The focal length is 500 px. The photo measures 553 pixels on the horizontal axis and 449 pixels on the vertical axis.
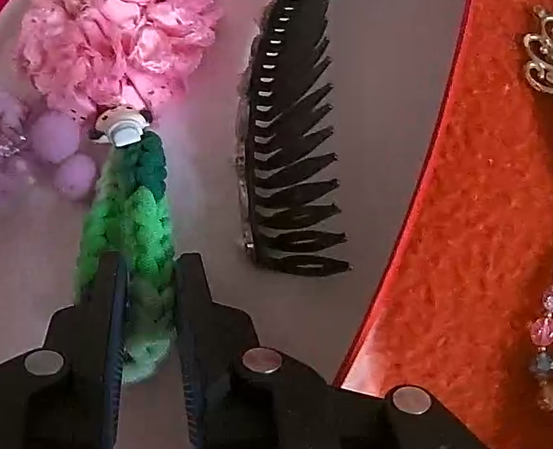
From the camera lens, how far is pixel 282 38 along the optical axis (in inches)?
5.60

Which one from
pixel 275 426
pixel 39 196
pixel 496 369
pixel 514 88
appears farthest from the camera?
pixel 39 196

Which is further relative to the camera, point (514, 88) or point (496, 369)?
point (514, 88)

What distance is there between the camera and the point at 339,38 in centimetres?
15.5

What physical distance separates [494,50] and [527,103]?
0.071 feet

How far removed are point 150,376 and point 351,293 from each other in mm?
60

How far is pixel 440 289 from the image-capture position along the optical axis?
13.4cm

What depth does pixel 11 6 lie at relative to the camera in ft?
0.664

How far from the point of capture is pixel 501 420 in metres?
0.120

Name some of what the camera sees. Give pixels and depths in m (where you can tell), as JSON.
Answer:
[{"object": "black comb", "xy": [293, 135], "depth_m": 0.131}, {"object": "green braided band", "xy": [128, 223]}, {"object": "pink flower hairpiece", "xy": [120, 14], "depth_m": 0.146}, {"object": "pink-rimmed white box", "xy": [437, 103]}]

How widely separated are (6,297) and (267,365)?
0.382ft

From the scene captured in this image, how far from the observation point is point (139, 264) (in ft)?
0.405

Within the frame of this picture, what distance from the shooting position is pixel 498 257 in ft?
0.437

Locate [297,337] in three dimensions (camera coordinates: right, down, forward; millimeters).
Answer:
(6, 30, 128)

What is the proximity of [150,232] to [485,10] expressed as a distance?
13.6 centimetres

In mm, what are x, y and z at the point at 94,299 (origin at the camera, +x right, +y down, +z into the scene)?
(-36, 16, 94)

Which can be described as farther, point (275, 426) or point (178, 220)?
point (178, 220)

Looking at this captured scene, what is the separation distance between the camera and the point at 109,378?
7.8 centimetres
